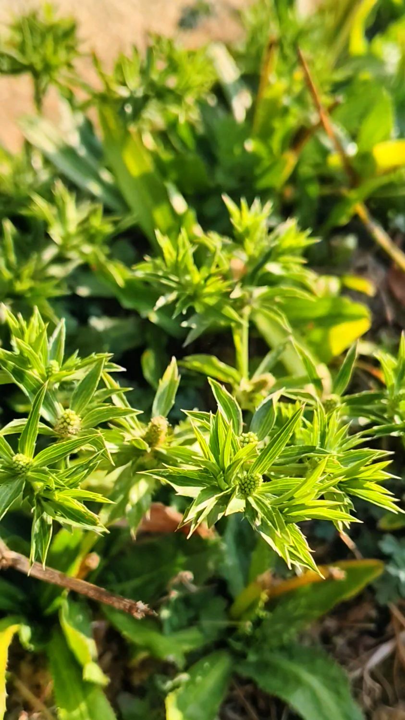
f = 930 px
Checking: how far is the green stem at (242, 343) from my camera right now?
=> About 35.7 cm
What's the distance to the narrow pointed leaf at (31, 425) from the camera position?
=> About 28.6 cm
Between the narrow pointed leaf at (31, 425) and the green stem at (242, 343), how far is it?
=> About 10.1 cm
